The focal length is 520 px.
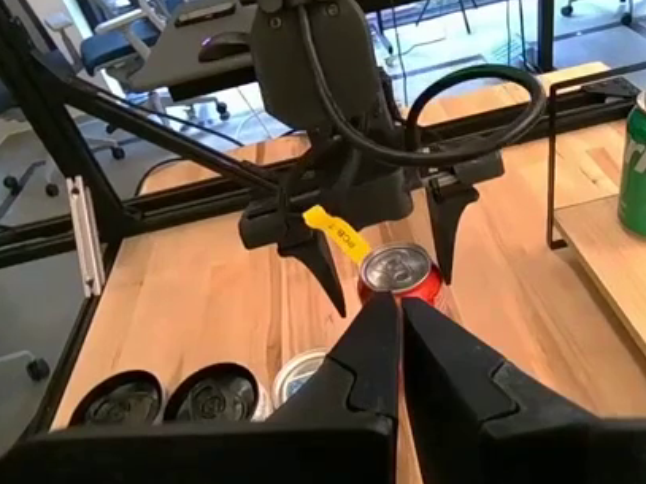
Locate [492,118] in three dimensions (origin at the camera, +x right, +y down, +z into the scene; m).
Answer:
(0.247, -0.180, 0.724)

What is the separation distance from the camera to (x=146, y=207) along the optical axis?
769 mm

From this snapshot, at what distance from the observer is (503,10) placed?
132.68 inches

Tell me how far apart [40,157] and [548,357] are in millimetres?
3646

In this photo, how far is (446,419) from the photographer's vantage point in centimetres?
7.1

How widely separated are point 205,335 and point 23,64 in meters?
0.364

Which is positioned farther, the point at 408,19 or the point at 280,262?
the point at 408,19

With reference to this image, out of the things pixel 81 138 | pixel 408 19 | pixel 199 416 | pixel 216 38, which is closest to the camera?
pixel 199 416

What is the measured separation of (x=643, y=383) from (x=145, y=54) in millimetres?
2812

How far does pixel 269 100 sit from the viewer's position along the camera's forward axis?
0.845ft

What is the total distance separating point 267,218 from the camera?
13.98 inches

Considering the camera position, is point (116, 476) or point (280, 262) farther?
point (280, 262)

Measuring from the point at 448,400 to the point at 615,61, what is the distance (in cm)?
307.1

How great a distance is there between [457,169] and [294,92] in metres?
0.134

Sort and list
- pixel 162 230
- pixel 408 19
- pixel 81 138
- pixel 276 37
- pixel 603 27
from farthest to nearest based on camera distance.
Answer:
pixel 408 19, pixel 603 27, pixel 162 230, pixel 81 138, pixel 276 37

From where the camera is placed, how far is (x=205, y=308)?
1.937ft

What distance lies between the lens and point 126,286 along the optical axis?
0.658m

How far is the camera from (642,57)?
2.518m

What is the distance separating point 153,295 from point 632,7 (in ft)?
11.387

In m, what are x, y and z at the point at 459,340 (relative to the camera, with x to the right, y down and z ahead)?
(0.022, 0.016, 0.081)

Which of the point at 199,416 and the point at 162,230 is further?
the point at 162,230

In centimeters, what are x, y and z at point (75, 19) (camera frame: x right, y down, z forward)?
(-148.1, -133.5, 313.4)

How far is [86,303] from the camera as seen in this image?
650mm
